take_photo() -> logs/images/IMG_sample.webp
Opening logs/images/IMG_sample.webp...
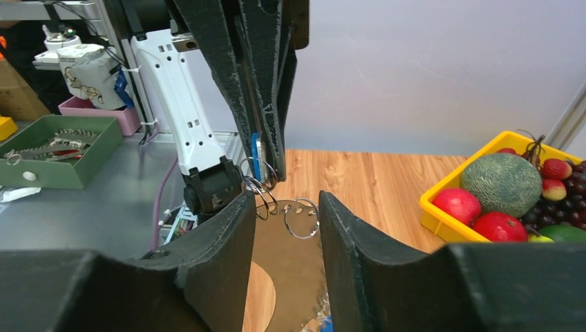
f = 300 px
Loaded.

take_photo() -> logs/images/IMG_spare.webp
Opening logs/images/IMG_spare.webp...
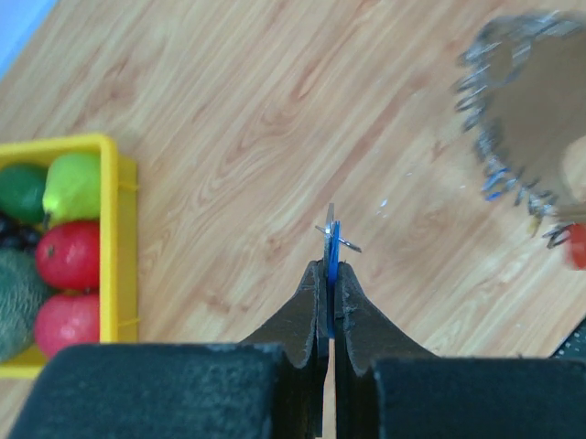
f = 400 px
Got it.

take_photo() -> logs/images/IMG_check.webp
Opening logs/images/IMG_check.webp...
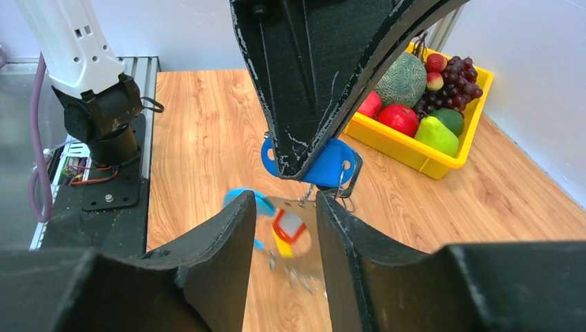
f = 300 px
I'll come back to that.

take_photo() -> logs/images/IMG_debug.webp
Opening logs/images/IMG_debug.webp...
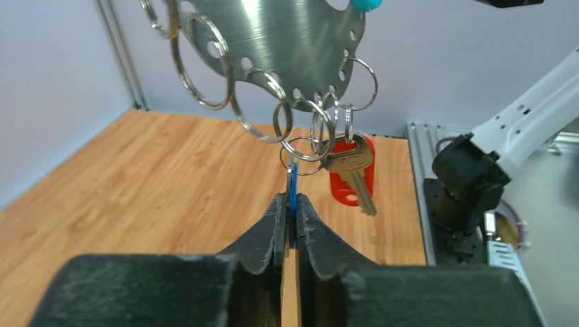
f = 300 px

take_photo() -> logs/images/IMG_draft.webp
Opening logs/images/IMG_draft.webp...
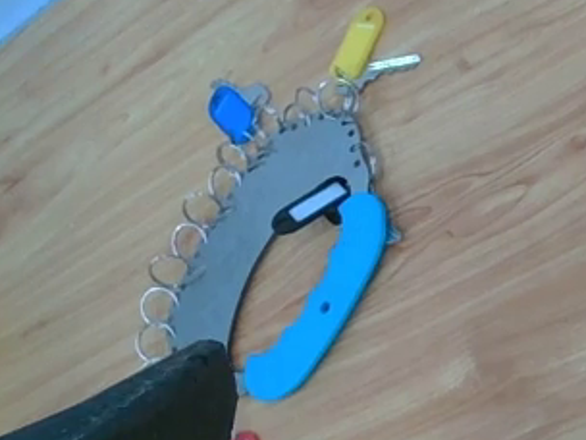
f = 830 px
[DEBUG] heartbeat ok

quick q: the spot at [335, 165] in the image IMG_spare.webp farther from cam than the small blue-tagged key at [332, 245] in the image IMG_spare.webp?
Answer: yes
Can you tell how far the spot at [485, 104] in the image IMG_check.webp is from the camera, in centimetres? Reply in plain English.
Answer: It's about 70.3 cm away.
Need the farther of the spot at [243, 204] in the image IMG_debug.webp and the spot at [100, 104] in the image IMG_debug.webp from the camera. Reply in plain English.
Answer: the spot at [100, 104] in the image IMG_debug.webp
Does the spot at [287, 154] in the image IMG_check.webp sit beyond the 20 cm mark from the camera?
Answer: no
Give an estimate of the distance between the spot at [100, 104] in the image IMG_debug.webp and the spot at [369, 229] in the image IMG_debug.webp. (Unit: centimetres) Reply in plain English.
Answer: I'd say 68.7 cm.
